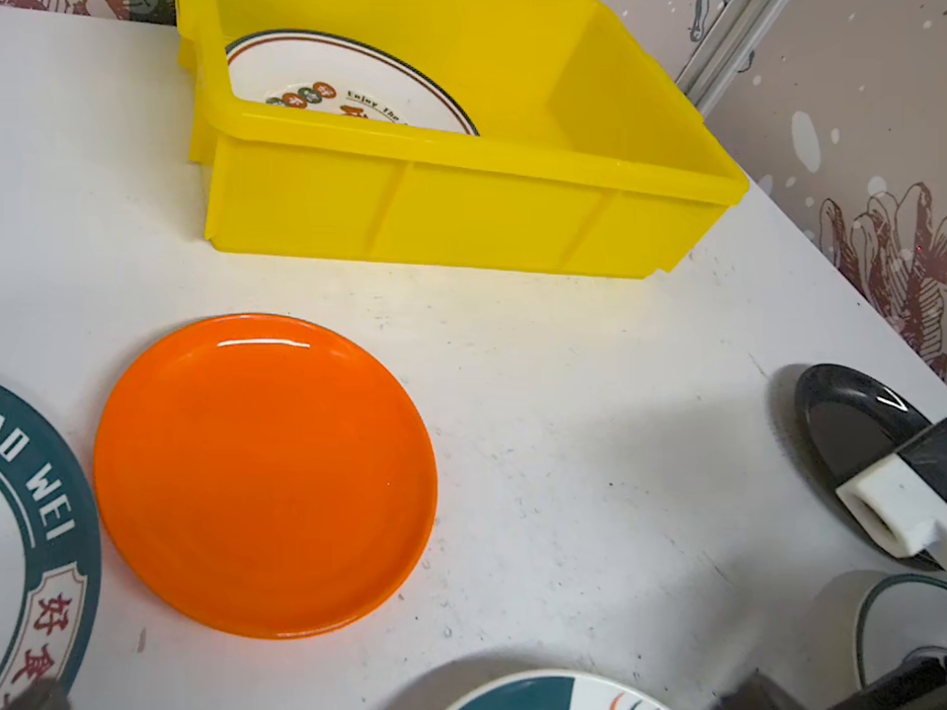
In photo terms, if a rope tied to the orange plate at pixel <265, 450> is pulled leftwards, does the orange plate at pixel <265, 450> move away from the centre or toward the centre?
Away from the centre.
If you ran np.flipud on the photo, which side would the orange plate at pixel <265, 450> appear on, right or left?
Left.
